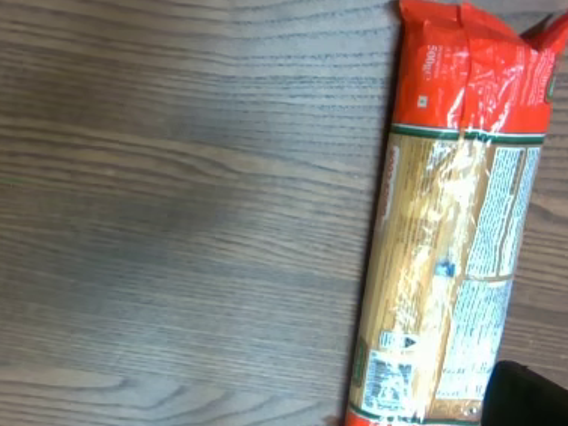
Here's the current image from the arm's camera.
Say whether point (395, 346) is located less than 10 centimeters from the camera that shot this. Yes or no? No.
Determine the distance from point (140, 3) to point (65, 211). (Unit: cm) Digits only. 13
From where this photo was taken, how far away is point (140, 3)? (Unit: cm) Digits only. 26
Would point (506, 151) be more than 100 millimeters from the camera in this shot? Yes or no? Yes.
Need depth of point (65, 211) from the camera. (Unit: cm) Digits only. 28
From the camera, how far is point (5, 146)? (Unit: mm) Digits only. 267
